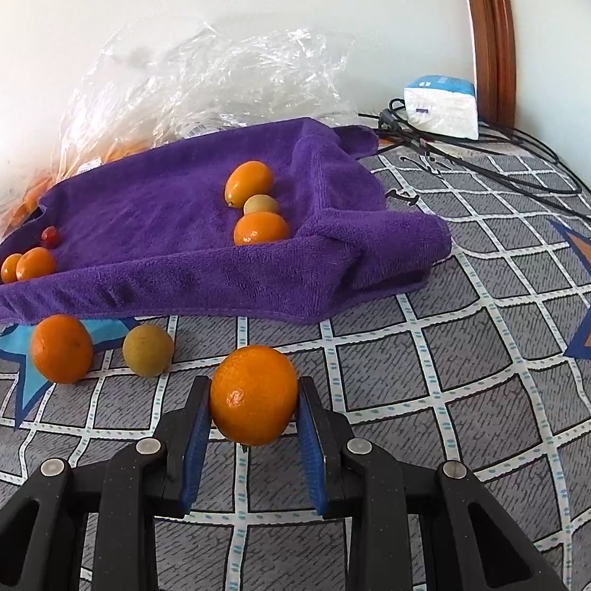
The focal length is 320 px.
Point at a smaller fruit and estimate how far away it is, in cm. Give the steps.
Position in the image: (147, 351)
Opposite edges: (129, 331), (166, 369)
Apparent span = √((166 − 129)² + (369 − 331)²) = 53 px
Real span ≈ 2.7 cm
Distance = focal length × real span / apparent span = 320 × 2.7 / 53 = 16.3 cm
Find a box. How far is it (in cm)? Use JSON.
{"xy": [442, 105], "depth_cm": 26.4}
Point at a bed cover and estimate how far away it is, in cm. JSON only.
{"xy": [430, 407], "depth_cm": 11.3}
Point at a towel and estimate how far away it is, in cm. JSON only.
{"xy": [164, 241], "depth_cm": 23.5}
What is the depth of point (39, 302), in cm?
19.9
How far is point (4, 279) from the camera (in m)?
0.241
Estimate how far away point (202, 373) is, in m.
0.153
